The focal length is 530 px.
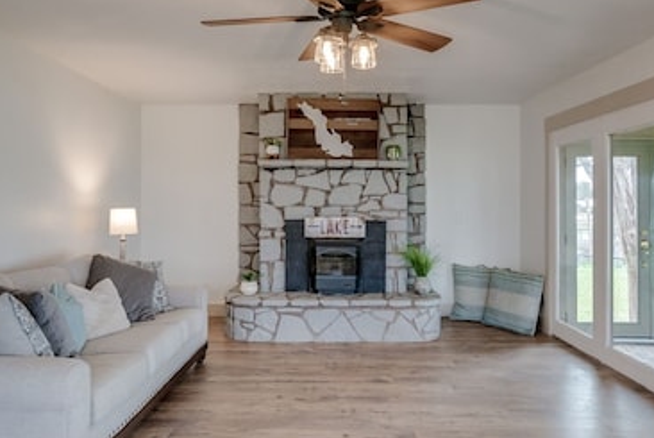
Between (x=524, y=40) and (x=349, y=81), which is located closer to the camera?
(x=524, y=40)

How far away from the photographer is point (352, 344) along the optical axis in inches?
202

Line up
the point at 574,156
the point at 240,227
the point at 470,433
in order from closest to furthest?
the point at 470,433
the point at 574,156
the point at 240,227

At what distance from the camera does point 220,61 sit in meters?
4.23

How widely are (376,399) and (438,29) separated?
250cm

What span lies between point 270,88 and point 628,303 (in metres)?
3.70

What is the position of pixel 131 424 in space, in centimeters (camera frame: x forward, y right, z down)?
(294, -106, 111)

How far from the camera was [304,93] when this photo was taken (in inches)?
222

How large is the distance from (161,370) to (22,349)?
983 mm

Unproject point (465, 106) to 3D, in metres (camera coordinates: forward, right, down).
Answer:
(6.09, 1.61, -1.32)

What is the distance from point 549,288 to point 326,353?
7.90 feet

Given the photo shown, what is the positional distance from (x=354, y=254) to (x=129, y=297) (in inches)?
98.8

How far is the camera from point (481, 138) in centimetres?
613

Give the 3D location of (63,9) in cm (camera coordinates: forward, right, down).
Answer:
(311, -158, -126)

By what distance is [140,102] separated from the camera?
19.7 ft

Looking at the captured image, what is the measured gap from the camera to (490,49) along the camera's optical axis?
387 centimetres

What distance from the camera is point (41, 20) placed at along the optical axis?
3.30m

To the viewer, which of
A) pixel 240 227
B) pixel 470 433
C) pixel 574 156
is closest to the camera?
pixel 470 433

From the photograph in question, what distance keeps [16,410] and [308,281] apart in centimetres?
363

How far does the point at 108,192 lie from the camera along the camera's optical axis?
17.4ft

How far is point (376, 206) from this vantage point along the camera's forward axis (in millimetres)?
5766

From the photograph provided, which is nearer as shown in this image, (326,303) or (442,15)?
(442,15)

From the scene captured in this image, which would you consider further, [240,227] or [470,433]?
[240,227]
